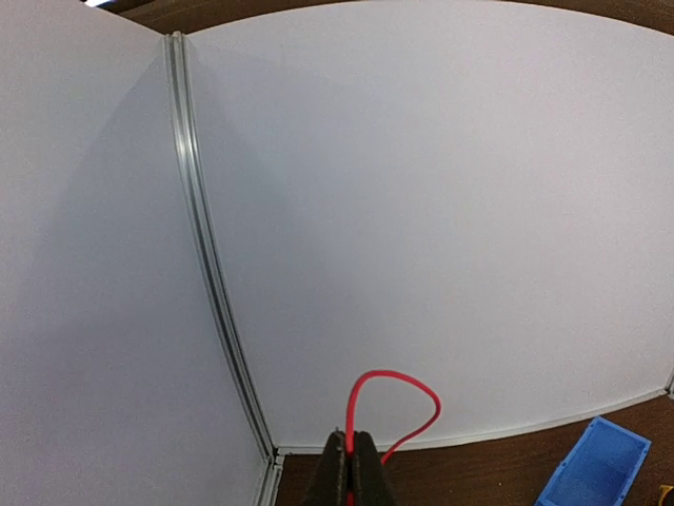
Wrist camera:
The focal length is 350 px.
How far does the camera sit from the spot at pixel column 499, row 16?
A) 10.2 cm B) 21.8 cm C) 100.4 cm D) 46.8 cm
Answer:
D
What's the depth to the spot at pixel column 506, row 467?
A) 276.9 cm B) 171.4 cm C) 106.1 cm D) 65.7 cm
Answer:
D
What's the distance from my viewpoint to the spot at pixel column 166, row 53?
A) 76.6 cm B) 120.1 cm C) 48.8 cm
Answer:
C
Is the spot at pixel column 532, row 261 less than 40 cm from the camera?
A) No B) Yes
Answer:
A
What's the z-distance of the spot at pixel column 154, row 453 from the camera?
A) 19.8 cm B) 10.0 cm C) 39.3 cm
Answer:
C
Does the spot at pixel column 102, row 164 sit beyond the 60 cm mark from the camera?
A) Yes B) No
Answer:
B
